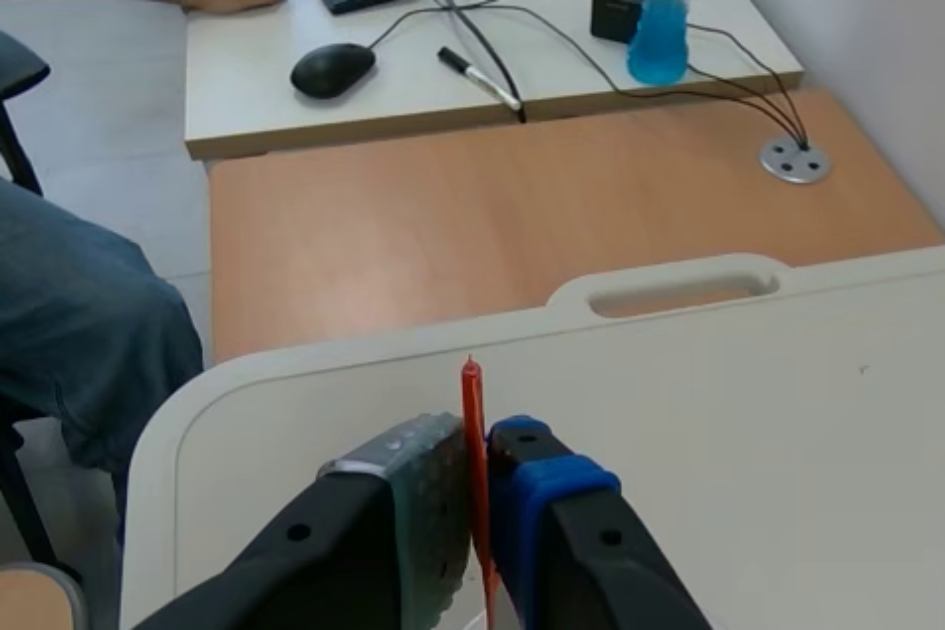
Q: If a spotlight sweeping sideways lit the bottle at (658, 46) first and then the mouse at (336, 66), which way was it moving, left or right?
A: left
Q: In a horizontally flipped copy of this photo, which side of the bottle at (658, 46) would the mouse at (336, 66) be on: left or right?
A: right
